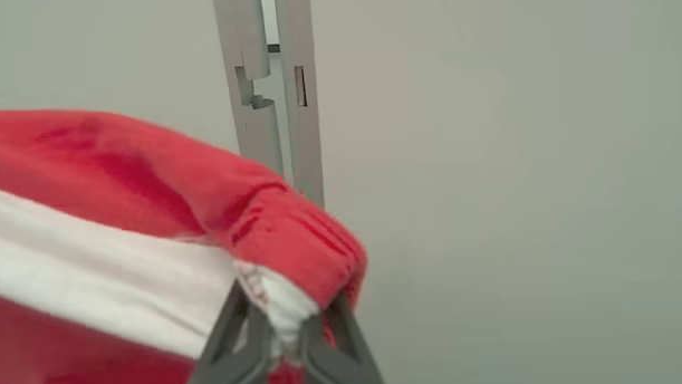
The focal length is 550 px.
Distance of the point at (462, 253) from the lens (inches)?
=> Looks like 19.6 inches.
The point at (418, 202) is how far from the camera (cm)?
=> About 48.5 centimetres from the camera.
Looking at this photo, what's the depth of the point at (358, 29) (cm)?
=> That's 43.5 centimetres.
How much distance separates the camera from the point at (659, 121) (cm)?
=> Its depth is about 42.7 centimetres.
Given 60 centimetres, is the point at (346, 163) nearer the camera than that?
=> yes
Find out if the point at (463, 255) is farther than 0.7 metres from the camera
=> no
